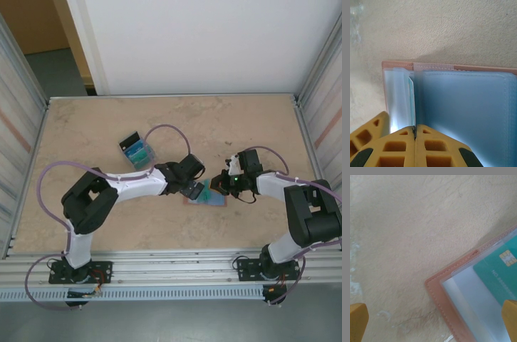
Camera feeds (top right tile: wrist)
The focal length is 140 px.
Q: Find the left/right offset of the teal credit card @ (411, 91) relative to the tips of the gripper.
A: For the fingers to line up with the teal credit card @ (411, 91), the hand should shift 5 mm to the left.
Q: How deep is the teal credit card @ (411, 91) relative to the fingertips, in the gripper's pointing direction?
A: The approach depth from the fingertips to the teal credit card @ (411, 91) is about 38 mm.
